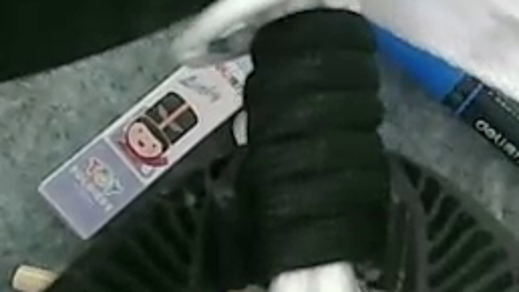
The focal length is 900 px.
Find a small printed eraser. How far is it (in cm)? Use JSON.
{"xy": [169, 121], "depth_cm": 21.9}
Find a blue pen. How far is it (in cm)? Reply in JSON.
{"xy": [491, 115], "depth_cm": 23.7}
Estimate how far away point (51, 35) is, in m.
0.086
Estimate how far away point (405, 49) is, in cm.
23.8
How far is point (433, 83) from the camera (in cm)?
23.7
